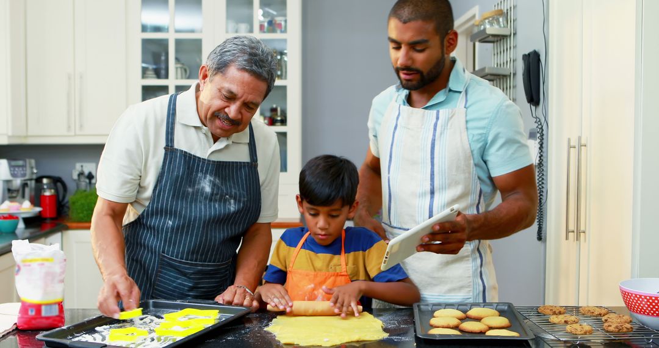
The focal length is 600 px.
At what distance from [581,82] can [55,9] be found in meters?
3.01

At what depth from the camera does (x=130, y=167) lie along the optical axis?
61.6 inches

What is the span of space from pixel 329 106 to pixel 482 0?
1286 mm

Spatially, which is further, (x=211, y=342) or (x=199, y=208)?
(x=199, y=208)

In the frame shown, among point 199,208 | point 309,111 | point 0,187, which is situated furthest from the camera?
point 309,111

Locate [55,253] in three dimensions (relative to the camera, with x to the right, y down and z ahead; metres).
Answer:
(-0.59, 0.17, 1.28)

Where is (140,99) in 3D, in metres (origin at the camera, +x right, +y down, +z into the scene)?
(-1.18, -0.46, 3.71)

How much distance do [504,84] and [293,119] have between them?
1.30 m

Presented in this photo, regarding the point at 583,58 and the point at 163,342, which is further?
the point at 583,58

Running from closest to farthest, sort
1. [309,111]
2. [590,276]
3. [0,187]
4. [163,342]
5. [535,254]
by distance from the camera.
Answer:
[163,342]
[590,276]
[535,254]
[0,187]
[309,111]

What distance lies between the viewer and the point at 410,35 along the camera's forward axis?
1597 millimetres

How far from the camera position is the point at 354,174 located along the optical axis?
1.73 m

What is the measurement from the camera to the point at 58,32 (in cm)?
364

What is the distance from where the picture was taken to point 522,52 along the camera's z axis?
9.57 ft

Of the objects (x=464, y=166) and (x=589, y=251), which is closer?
(x=464, y=166)

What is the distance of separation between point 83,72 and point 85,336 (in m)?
2.84

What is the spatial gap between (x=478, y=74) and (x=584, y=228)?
3.41ft

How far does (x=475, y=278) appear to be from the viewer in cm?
163

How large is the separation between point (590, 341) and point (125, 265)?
1112 mm

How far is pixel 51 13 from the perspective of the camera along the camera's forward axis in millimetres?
3621

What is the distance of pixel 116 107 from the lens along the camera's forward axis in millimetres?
3693

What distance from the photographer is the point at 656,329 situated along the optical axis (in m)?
1.25

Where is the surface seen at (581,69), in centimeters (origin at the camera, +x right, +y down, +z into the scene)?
(103, -43, 243)
